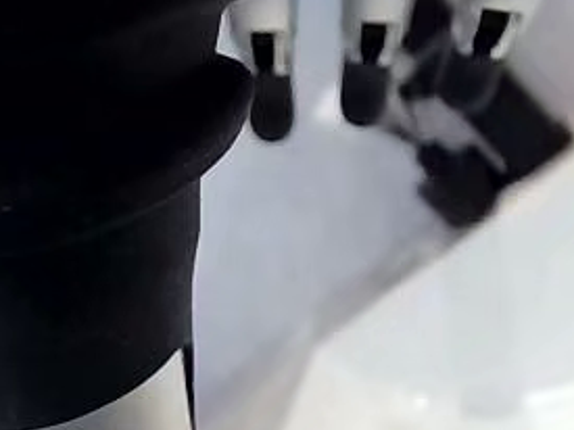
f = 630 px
**So how far away from us is the surface at x=353, y=224 in this picture, in centimeters?**
53.4

**How far off is the surface at x=360, y=245 from whoever took this picture, in centimeters?**
54.0

**Guess how far the surface at x=318, y=397 is from the lens. Measure in centimeters.**
46.3

**Find the depth of the surface at x=456, y=403. Measure in centimeters.**
43.7

**How far away does the surface at x=122, y=345 sit from the point where this was shot, in centimeters?**
6.3

**how far away is the surface at x=460, y=337 from the camera in this shot
Measure in centimeters.**
42.6

**please estimate depth for the surface at x=552, y=364
Measure in centimeters.**
39.8

**What distance separates the surface at x=360, y=245 from the surface at x=456, y=403, in centimeters?**
15.7

